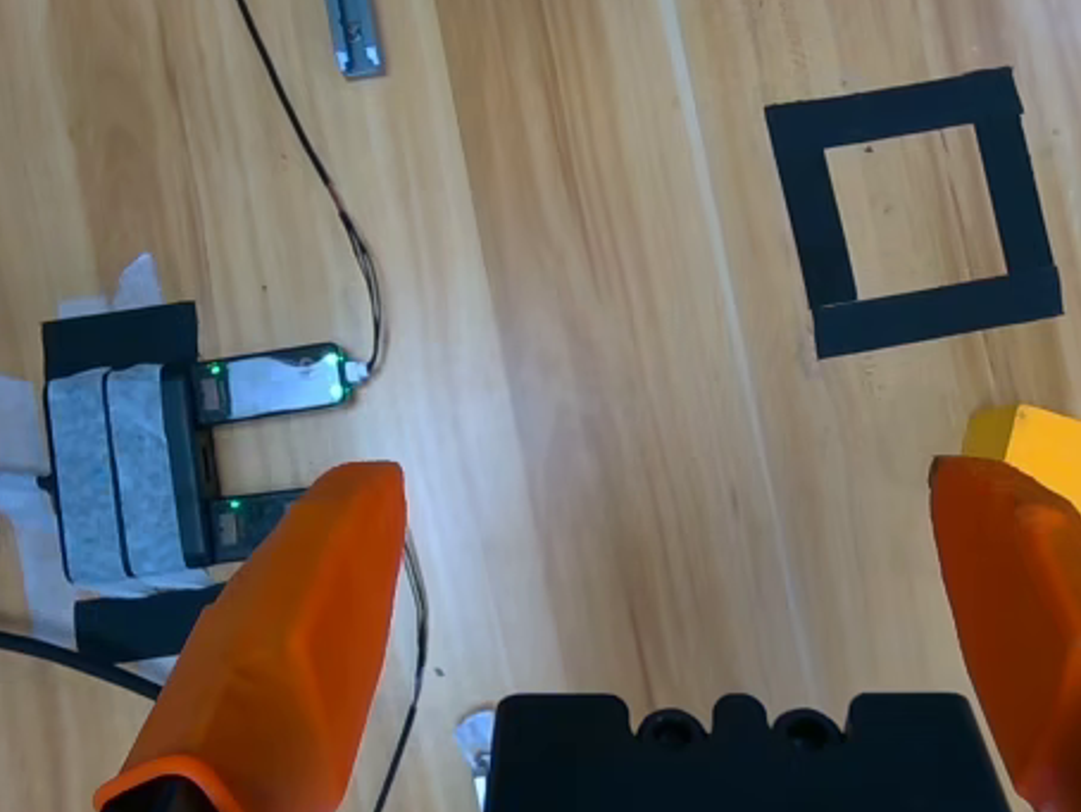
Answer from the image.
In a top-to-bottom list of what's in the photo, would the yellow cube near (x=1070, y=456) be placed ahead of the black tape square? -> no
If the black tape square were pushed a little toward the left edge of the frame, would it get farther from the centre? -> no
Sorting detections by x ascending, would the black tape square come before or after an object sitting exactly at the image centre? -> after
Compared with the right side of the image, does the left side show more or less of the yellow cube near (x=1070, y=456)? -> less
